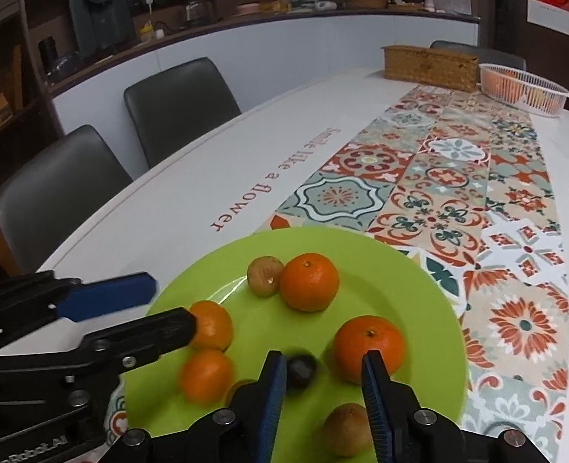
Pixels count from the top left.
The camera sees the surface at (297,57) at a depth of 56.8 in.
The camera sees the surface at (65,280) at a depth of 5.2 in.
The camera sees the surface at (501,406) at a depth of 4.9 in.
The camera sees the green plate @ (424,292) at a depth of 7.1 in.
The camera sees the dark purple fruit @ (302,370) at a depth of 6.0 in.
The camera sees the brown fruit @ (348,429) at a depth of 4.7 in.
